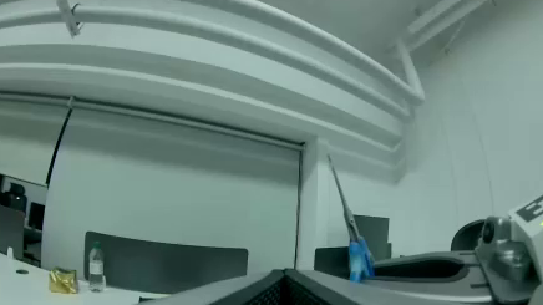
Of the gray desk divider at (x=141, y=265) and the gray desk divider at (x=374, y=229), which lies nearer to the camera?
The gray desk divider at (x=141, y=265) is nearer the lens.
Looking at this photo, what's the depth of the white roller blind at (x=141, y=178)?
Around 1.006 m.
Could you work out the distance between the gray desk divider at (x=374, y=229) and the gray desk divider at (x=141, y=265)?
Somewhere around 1.379 m.
